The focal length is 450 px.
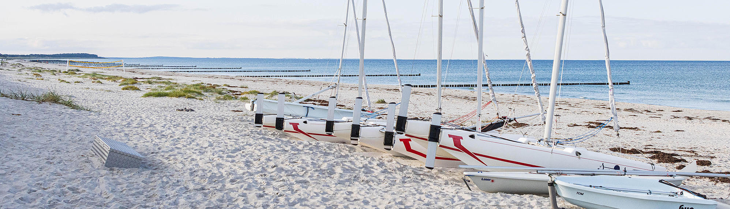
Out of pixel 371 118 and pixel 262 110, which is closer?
pixel 262 110

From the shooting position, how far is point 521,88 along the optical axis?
5144cm

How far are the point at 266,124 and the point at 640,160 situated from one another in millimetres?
9140

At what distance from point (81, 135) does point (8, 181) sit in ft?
12.7

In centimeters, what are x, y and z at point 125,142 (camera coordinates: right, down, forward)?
(-518, 81, 980)

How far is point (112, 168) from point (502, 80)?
68240mm

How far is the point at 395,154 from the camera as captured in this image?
416 inches

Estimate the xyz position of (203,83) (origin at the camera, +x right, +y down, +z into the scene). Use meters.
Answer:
(-12.61, -1.62, 35.44)

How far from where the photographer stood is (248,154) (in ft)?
30.5

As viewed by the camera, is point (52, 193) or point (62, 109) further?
point (62, 109)

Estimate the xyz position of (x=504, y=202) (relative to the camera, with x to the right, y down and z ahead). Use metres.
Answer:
(2.17, 1.53, 7.07)

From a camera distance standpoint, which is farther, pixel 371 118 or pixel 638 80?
pixel 638 80

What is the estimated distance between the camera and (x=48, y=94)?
1455cm

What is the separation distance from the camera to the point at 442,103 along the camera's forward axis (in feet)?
83.4

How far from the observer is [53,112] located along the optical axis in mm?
12359

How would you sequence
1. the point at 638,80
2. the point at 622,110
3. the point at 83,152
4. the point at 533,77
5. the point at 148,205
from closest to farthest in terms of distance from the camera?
the point at 148,205 < the point at 83,152 < the point at 533,77 < the point at 622,110 < the point at 638,80

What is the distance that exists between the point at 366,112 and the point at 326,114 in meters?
1.39

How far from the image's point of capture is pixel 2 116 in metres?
10.5

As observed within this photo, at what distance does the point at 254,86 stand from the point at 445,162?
1094 inches

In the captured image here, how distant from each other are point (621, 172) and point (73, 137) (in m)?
10.9

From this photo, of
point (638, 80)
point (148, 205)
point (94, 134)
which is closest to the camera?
point (148, 205)

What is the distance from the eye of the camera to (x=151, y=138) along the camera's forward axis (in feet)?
33.7

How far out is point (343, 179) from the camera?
8.02 m
